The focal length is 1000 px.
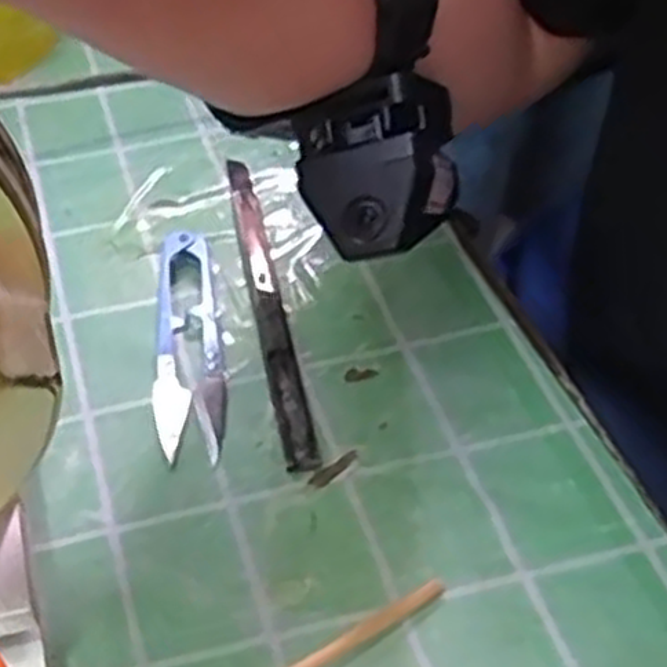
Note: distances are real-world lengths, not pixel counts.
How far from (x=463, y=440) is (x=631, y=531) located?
0.187ft

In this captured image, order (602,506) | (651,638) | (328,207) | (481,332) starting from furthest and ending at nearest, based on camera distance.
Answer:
1. (481,332)
2. (602,506)
3. (651,638)
4. (328,207)

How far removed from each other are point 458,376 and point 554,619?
0.092 meters

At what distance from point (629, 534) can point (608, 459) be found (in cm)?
2.8

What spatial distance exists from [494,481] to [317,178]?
0.121 metres

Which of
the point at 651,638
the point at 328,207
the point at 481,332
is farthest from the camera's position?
the point at 481,332

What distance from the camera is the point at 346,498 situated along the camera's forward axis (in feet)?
1.051

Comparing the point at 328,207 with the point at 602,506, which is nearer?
the point at 328,207

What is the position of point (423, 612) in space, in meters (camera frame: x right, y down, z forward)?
(0.026, 0.081, 0.294)

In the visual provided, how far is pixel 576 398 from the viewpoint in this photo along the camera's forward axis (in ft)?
1.160

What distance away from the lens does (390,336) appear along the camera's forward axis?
0.367m

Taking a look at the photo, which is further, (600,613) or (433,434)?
(433,434)

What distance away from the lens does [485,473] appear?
1.080ft

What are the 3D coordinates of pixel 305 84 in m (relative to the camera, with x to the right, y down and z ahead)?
(-0.008, -0.066, 0.271)

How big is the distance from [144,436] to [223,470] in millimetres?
31

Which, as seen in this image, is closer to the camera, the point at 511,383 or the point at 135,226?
the point at 511,383

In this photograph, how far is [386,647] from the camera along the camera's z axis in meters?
0.286

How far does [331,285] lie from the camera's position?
1.259 ft

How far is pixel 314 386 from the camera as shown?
351mm

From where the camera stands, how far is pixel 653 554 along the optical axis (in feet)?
1.025

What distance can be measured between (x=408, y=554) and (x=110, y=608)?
0.091 metres

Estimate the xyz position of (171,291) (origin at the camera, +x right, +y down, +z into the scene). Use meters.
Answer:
(-0.062, -0.016, 0.377)

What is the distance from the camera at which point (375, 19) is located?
0.881 ft
